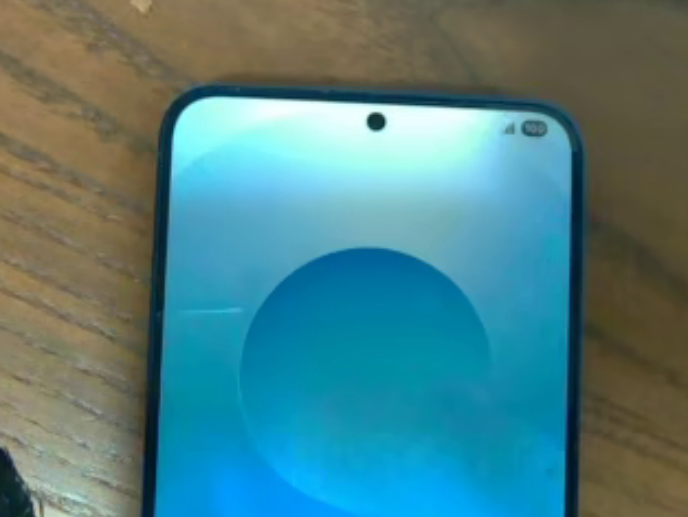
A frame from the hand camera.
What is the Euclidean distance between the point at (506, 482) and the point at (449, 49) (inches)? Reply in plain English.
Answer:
Roughly 3.2 in in a straight line.
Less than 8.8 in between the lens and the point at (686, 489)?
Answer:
yep
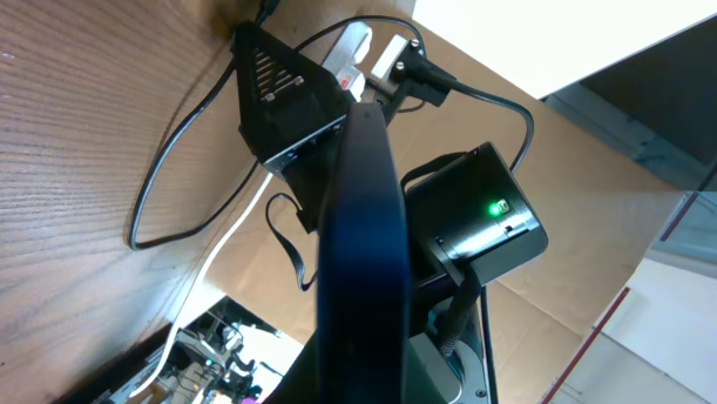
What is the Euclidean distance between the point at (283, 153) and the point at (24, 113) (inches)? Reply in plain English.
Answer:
Roughly 4.5 in in a straight line.
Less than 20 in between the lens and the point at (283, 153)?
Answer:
yep
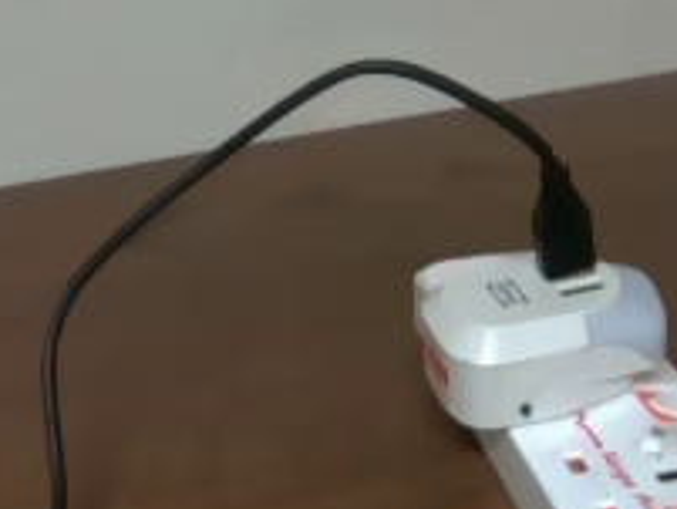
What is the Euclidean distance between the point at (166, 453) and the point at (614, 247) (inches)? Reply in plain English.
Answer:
Roughly 8.4 in in a straight line.
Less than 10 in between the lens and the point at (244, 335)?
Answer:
nope
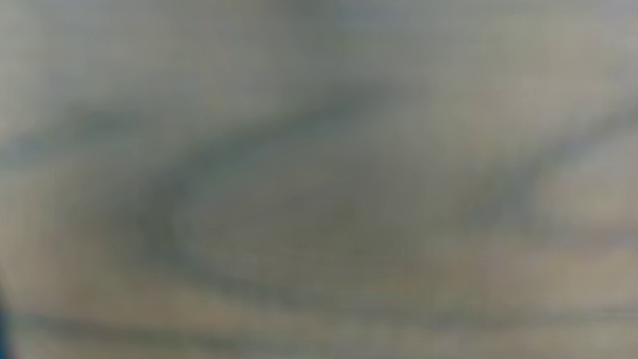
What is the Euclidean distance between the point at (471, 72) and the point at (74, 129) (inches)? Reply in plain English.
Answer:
Roughly 5.2 in in a straight line.
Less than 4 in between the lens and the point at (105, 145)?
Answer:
nope
